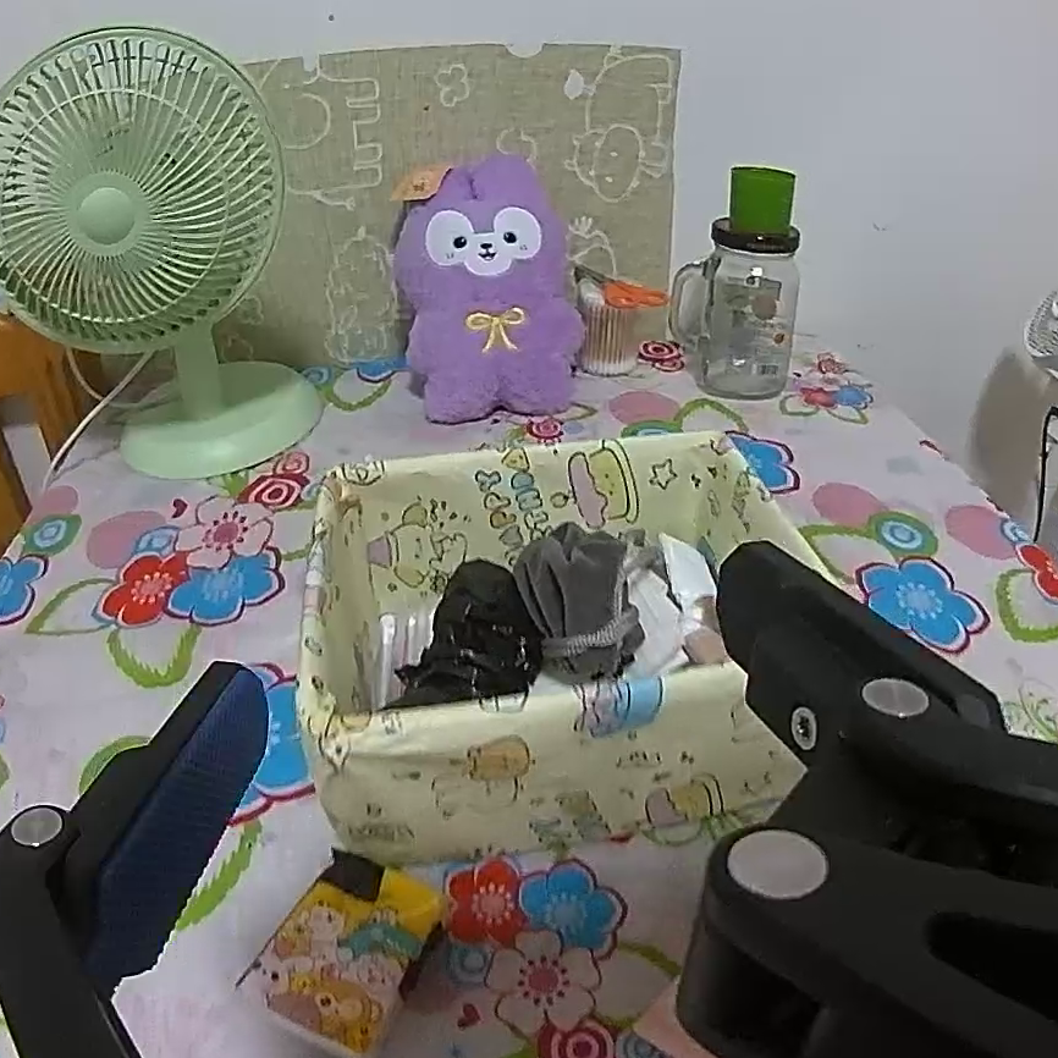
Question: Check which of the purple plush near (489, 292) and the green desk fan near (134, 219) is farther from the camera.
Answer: the purple plush

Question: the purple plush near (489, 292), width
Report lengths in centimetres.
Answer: 12.7 centimetres

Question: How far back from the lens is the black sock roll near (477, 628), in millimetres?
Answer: 296 millimetres

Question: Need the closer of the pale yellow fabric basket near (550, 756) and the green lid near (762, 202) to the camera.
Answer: the pale yellow fabric basket

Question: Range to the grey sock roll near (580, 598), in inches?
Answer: 10.8 inches

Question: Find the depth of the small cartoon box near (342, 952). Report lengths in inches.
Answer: 8.2 inches

